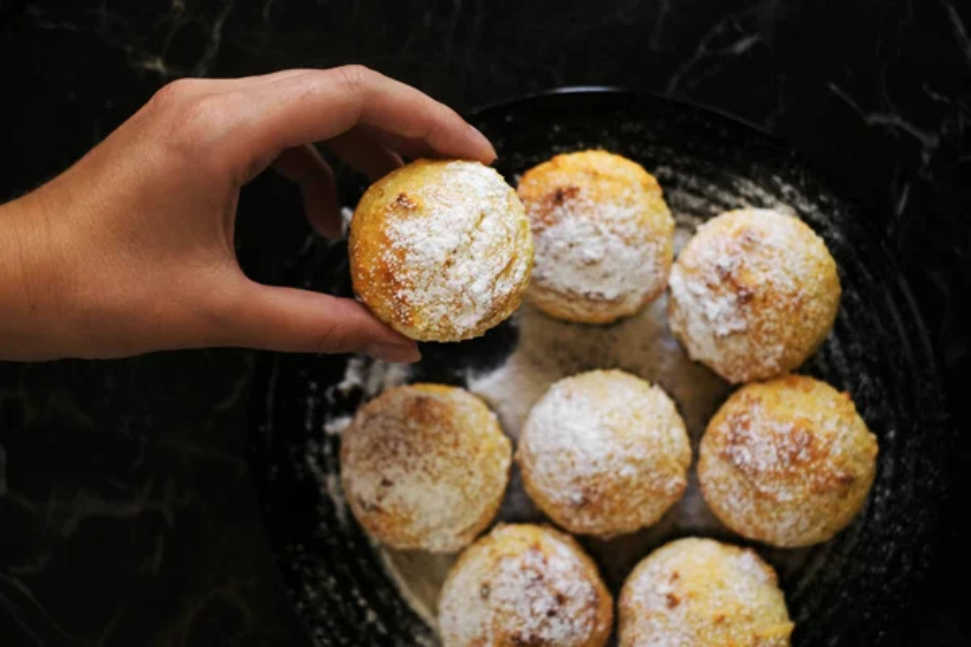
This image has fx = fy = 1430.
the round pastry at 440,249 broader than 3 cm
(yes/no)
yes
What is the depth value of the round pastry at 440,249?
~43.9 cm
